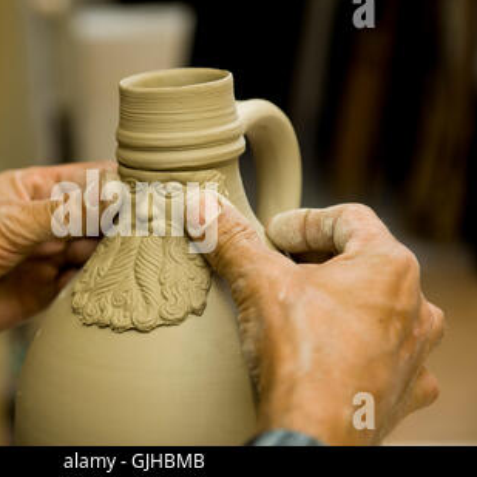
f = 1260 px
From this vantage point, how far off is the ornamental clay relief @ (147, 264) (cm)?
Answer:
67.7 cm
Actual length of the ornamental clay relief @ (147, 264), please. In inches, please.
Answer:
3.8 in
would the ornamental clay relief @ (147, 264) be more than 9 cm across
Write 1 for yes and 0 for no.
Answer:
0
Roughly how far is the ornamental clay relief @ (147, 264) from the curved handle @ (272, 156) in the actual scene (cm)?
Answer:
13.4 cm
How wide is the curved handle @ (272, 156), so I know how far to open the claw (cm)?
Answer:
2.7 cm
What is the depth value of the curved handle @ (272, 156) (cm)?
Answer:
76.6 cm
